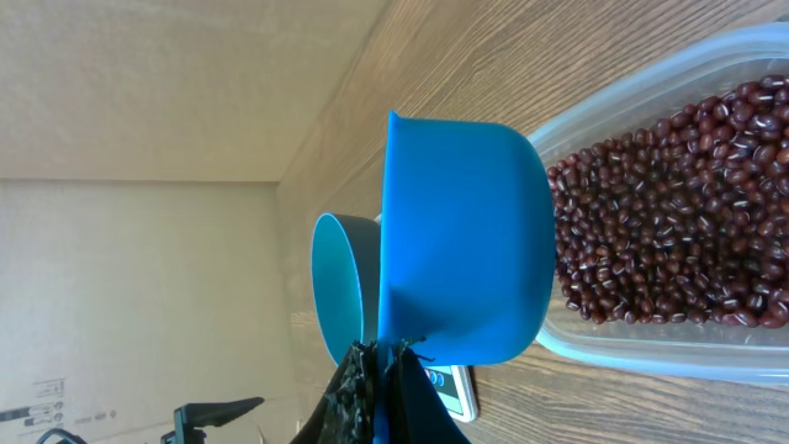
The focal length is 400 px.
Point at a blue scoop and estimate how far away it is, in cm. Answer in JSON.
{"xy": [466, 228], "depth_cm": 9.9}
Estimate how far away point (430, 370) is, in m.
0.413
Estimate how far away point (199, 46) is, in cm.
51.8
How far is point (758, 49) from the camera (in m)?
0.129
